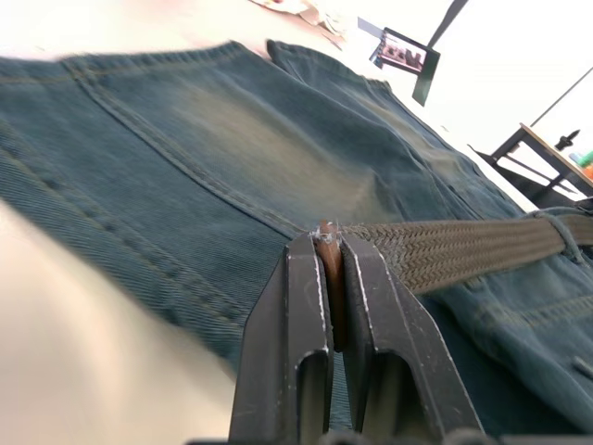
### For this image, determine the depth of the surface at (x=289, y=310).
roughly 2.5 in

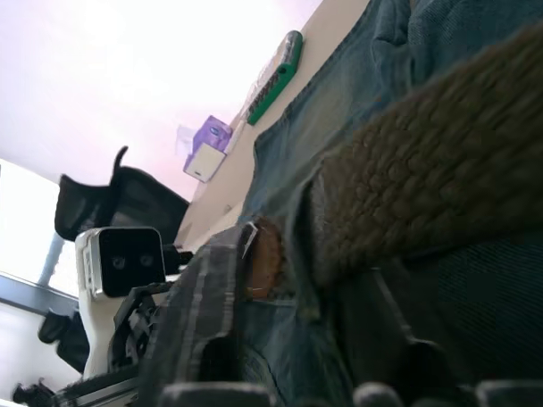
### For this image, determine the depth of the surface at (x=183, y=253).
roughly 9.9 in

